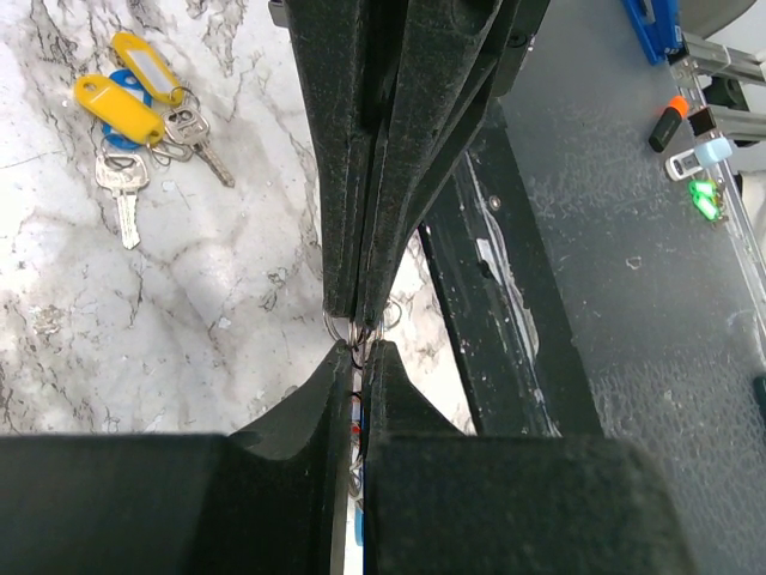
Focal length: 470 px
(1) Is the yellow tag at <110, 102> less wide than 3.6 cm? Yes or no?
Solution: Yes
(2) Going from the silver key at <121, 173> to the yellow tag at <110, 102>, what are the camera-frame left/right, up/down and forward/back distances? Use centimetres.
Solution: left by 0.6, then up by 3.8, then back by 0.0
